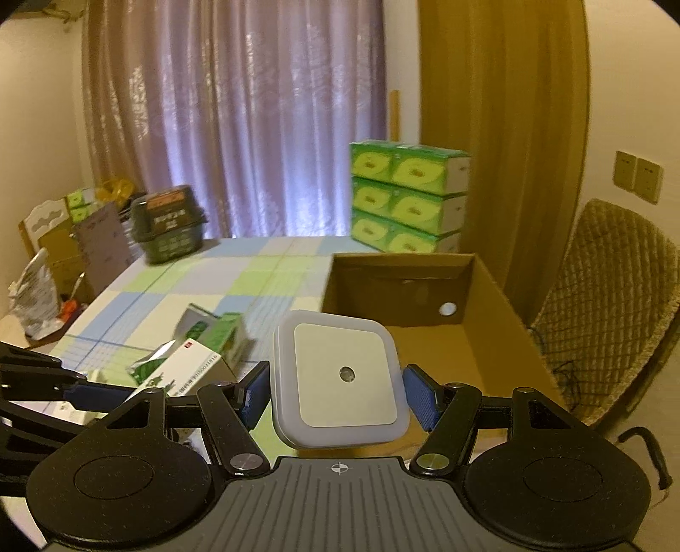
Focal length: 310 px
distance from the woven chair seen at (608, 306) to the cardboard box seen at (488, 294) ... 44.5cm.
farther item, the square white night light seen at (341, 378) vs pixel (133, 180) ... Pixel (133, 180).
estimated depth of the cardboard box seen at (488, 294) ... 38.5cm.
